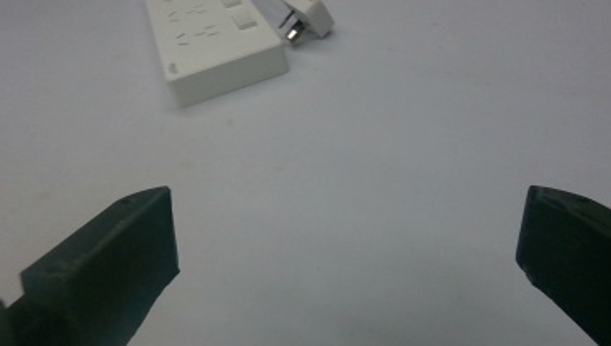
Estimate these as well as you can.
Depth ordering question: pixel (62, 76) in front of pixel (159, 106) relative to the camera? Answer in JSON.

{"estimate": false}

For this image, determine the depth of pixel (267, 17). In inches, please. Answer in JSON.

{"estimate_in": 13.3}

Which is at a greater distance from the camera, pixel (55, 59) or the strip @ (209, 34)? Answer in JSON.

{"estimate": "pixel (55, 59)"}

